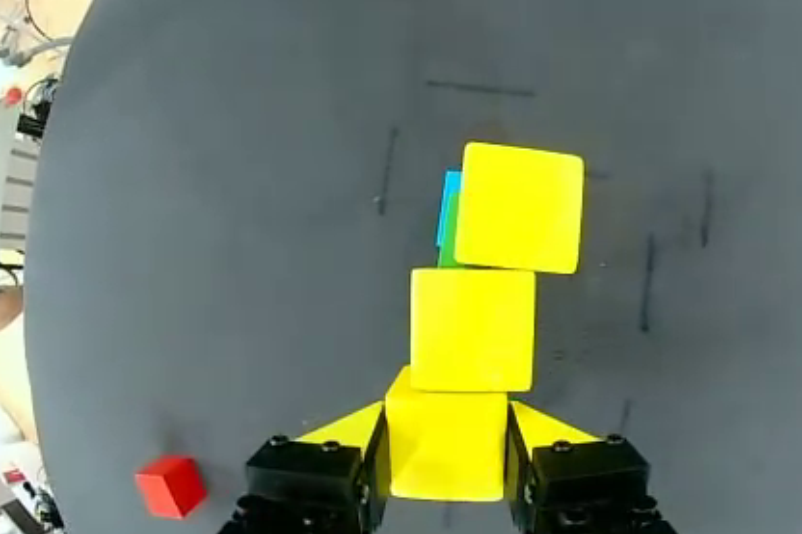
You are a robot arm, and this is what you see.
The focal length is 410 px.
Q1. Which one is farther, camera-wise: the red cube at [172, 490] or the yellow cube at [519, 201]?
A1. red cube

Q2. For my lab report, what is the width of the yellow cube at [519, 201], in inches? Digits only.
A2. 1.2

